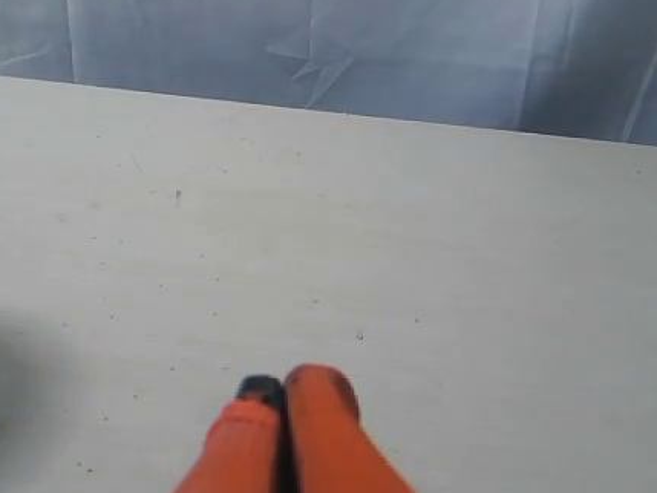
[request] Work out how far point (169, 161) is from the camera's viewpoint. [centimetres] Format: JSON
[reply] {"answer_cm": 56.2}
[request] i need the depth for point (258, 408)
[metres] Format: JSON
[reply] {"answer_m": 0.104}
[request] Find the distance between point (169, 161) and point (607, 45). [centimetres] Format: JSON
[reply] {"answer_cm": 44.7}
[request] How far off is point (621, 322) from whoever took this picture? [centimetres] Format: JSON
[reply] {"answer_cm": 46.7}
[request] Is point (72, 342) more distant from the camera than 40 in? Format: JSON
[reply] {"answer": false}
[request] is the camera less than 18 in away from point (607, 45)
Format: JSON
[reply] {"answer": false}
